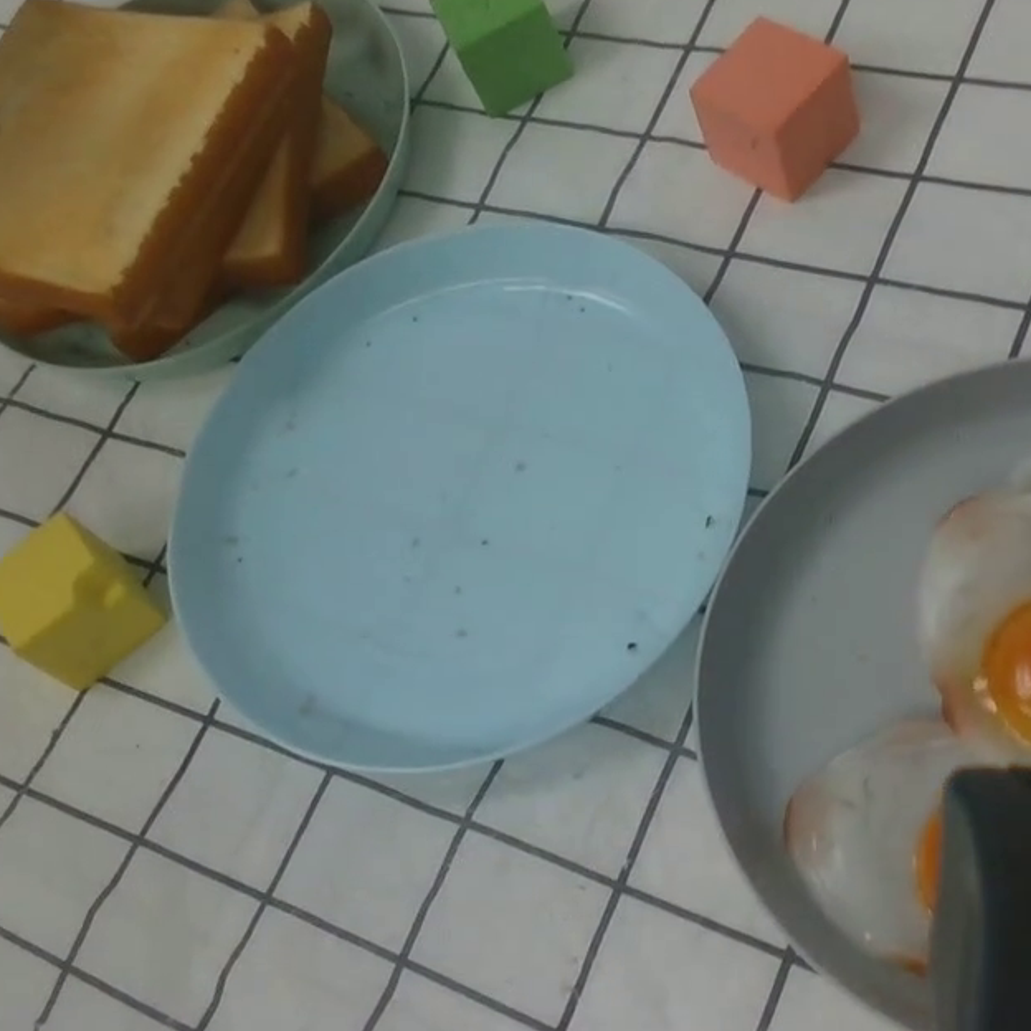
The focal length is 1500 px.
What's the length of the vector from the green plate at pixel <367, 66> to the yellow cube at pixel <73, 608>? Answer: 23.4 centimeters or so.
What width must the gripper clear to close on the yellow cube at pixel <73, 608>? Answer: Just about 4.2 centimeters.
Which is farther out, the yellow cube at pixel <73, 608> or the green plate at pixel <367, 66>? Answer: The green plate is more distant.
